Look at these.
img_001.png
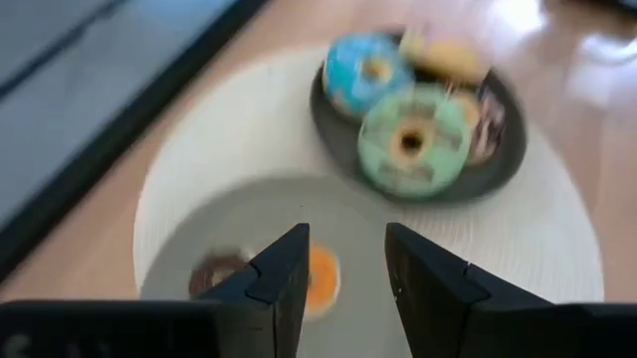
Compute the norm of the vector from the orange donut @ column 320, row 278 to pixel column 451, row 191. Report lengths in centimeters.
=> 12.8
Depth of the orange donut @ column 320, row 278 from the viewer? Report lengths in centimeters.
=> 22.2
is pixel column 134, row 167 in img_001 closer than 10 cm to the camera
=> nope
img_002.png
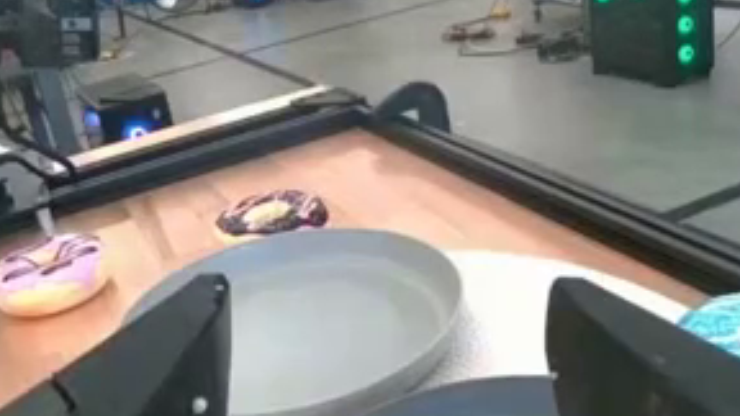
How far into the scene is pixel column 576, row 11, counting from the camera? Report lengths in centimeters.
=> 415.6
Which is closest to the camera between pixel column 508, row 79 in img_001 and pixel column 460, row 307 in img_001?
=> pixel column 460, row 307 in img_001
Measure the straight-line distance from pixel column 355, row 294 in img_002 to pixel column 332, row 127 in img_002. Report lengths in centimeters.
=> 33.7
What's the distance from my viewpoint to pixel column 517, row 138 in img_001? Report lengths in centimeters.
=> 27.6
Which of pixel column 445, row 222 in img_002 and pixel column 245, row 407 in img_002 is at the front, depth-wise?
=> pixel column 245, row 407 in img_002
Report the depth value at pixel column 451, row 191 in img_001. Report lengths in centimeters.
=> 26.3
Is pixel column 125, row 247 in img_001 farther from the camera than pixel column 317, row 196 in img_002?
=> nope
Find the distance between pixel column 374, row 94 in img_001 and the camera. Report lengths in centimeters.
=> 27.0
